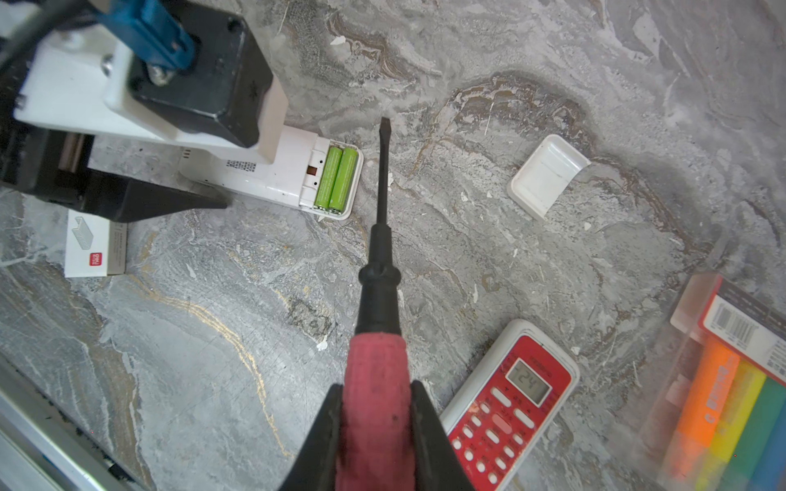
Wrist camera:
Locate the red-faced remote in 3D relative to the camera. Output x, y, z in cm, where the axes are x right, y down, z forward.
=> (8.9, 9.9, 17.7)
